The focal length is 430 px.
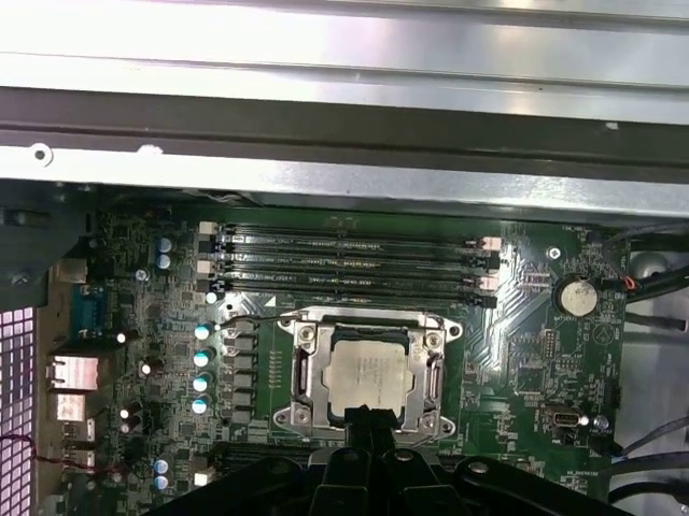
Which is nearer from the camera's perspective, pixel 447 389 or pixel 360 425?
pixel 360 425

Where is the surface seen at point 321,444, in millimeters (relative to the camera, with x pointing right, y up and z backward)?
(-13, -104, -244)

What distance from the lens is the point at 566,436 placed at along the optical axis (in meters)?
0.240

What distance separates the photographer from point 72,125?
8.7 centimetres

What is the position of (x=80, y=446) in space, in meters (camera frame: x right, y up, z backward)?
(-0.144, -0.100, -0.230)

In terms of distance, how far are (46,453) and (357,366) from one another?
16.6 cm

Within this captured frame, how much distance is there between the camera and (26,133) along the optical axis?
0.088 meters

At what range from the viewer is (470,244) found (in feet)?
0.767

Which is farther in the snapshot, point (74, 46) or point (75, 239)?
point (74, 46)

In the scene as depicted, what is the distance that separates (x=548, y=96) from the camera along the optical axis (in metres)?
0.260

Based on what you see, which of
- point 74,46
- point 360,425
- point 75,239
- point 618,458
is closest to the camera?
point 360,425

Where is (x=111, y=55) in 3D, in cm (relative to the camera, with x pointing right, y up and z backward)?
(-14.1, 12.6, -25.4)

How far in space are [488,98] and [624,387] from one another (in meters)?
0.195

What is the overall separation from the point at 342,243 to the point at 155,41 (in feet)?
0.552

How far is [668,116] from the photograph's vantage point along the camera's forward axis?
0.838ft

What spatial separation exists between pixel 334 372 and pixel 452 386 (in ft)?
0.225

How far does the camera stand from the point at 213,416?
0.802 ft

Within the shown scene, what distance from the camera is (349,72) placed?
260mm

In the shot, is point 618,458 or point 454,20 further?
point 454,20

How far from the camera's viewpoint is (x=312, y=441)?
24.3 centimetres

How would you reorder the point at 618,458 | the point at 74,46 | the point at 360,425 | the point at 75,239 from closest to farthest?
the point at 360,425, the point at 75,239, the point at 618,458, the point at 74,46

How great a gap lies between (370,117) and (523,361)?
20.2cm

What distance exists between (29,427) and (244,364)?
10.5cm
